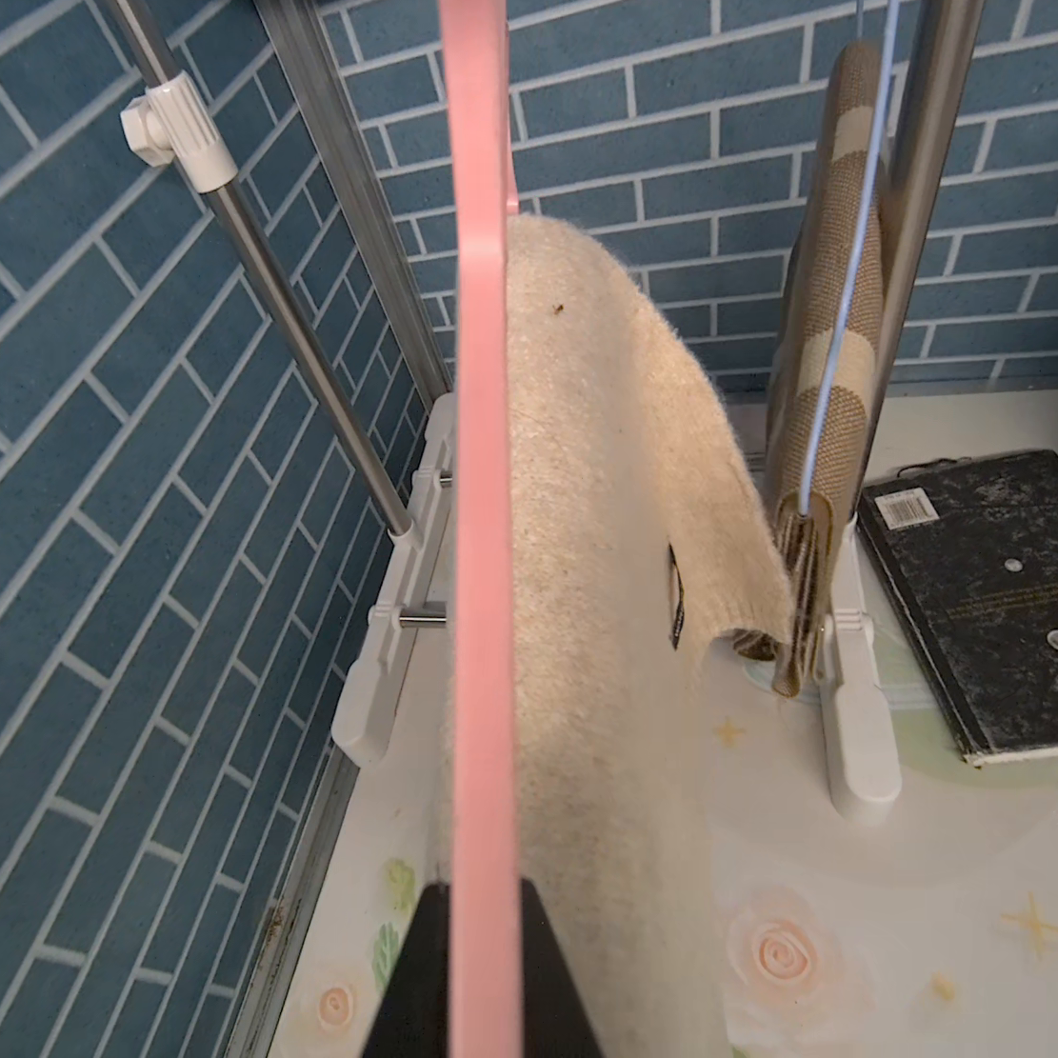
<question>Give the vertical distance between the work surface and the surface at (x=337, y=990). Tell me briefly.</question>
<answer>Its height is 0.0 centimeters.</answer>
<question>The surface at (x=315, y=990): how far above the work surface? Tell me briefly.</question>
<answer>It's 0.0 centimeters up.</answer>
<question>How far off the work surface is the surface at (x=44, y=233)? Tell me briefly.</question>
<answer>It's 37.6 centimeters up.</answer>
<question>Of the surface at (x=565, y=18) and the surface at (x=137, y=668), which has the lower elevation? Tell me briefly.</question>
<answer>The surface at (x=137, y=668) is lower.</answer>
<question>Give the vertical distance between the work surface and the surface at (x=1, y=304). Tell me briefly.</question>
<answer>It's 36.8 centimeters up.</answer>
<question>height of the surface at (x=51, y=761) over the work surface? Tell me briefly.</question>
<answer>It's 20.7 centimeters up.</answer>
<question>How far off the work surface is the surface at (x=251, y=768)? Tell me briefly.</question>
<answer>It's 3.9 centimeters up.</answer>
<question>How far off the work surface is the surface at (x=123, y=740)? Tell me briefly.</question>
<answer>Its height is 16.5 centimeters.</answer>
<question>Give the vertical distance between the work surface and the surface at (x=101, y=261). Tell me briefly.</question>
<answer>Its height is 34.8 centimeters.</answer>
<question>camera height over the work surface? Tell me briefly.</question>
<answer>It's 48.5 centimeters up.</answer>
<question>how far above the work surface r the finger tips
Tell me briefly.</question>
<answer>I'd estimate 38.4 centimeters.</answer>
